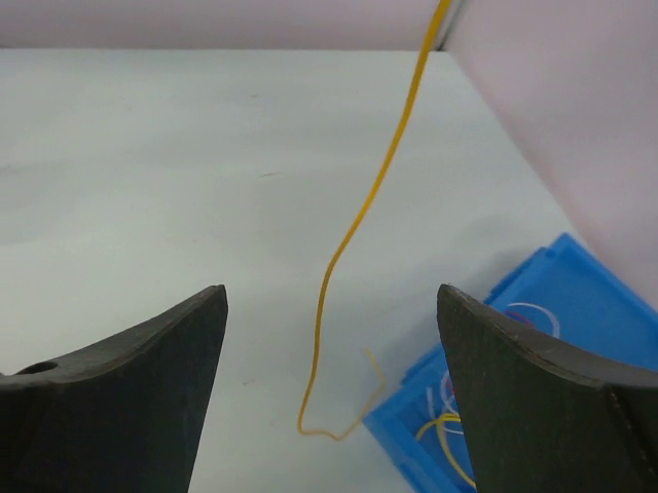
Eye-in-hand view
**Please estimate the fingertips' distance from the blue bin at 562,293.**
roughly 0.329 metres

